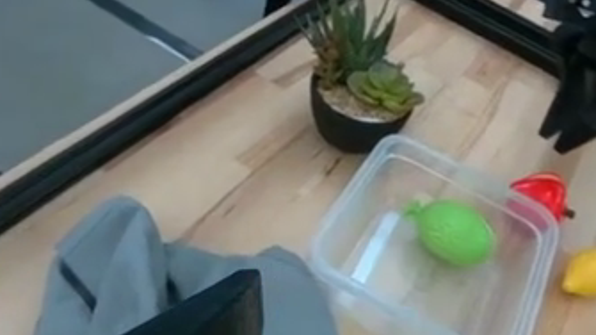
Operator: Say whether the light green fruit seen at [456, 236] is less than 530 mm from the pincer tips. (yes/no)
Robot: Yes
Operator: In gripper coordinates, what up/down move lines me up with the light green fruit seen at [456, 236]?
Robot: 145 mm down
